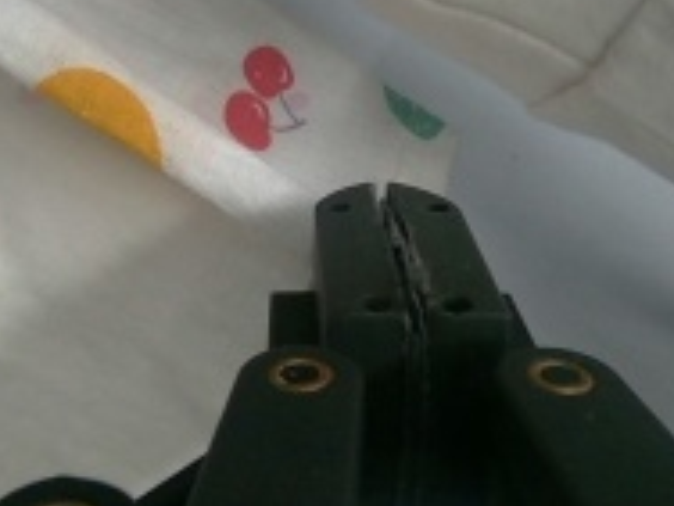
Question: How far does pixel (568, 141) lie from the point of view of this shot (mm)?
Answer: 250

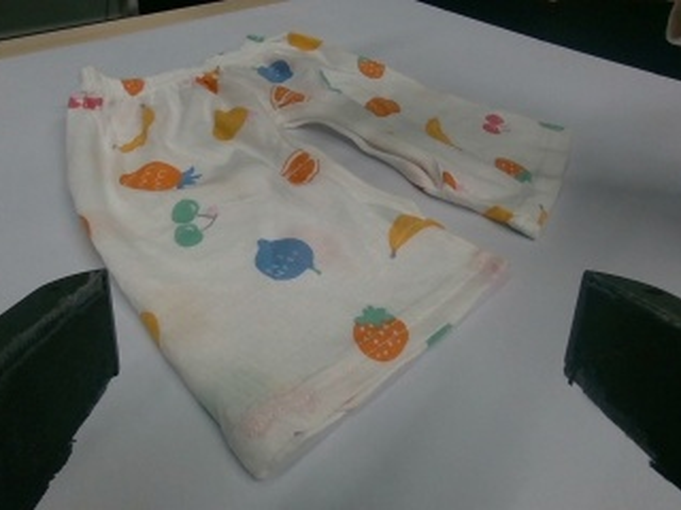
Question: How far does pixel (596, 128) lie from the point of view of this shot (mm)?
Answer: 383

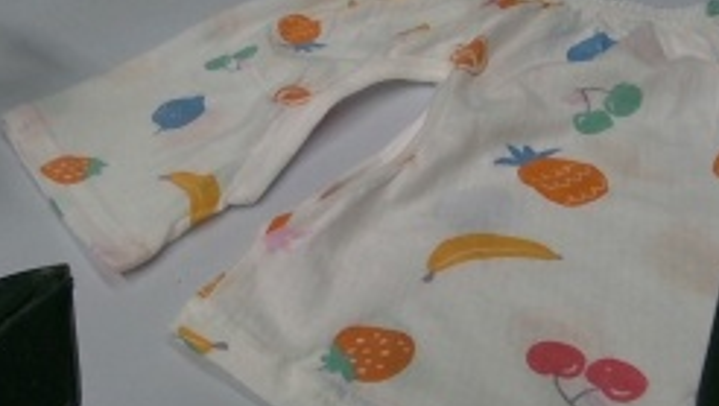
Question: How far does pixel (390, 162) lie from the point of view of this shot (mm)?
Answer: 264

